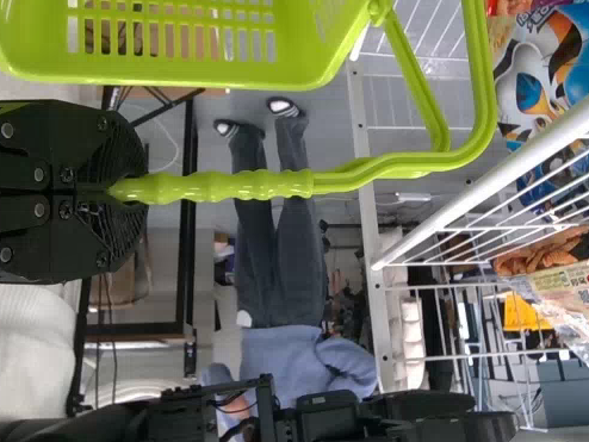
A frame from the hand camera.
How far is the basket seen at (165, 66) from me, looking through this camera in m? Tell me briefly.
It's about 0.293 m away.
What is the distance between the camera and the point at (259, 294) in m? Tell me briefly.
Somewhere near 1.653 m.
